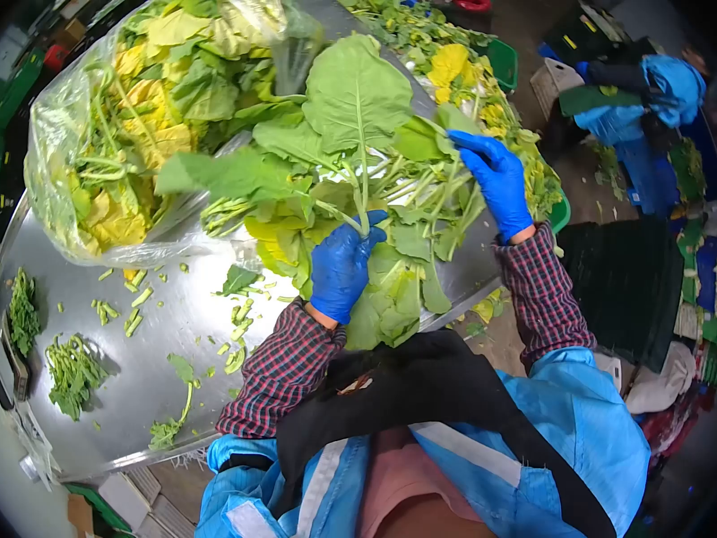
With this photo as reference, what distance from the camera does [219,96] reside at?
12.84 inches

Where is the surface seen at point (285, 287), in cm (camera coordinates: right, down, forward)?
(-14.6, 3.7, 54.1)

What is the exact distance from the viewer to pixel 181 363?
0.506 metres

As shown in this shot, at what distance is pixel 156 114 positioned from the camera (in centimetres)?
32.8

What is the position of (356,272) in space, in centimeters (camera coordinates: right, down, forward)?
(-0.2, 0.4, 31.9)

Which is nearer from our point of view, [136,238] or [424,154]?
[136,238]

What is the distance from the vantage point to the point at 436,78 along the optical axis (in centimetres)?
62.8

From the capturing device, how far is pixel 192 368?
51.0cm

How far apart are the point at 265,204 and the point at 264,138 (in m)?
0.201

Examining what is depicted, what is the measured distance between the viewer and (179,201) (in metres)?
0.455

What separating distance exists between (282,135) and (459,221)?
412 millimetres

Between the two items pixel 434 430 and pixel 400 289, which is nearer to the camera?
pixel 434 430

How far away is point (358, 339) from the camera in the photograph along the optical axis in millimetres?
484

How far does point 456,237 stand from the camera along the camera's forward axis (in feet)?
1.721

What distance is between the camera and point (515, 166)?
0.268 meters

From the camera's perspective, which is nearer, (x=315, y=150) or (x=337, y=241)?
(x=315, y=150)

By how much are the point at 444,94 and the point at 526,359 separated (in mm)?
717

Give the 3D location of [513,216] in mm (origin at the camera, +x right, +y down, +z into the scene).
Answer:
(183, -63, 286)

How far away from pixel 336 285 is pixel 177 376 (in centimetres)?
49.2

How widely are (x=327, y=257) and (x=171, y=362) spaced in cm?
49.2

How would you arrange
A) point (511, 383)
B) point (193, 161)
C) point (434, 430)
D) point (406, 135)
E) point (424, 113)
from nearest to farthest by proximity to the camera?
point (434, 430) → point (193, 161) → point (511, 383) → point (406, 135) → point (424, 113)

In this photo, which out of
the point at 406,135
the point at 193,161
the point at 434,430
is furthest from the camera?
the point at 406,135

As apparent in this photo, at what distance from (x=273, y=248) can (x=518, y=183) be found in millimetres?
380
